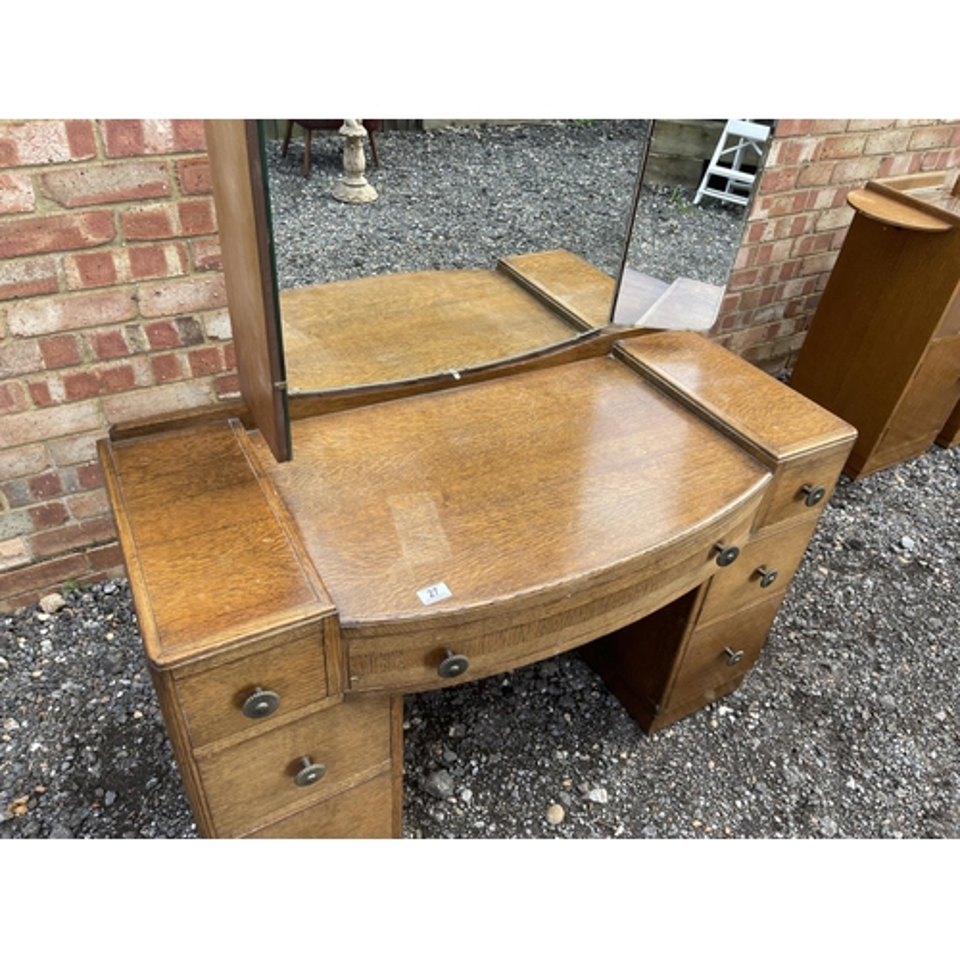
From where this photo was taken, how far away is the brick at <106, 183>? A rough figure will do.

About 6 feet.

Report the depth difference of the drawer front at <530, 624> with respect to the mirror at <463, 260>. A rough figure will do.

About -1 foot.

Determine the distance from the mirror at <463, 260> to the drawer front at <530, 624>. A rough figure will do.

About 2 feet.

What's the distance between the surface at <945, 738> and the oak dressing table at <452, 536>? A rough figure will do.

About 4 feet.

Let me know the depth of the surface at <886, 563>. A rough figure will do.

About 9 feet.

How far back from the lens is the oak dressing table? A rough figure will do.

About 5 feet.

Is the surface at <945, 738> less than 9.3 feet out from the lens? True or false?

True.

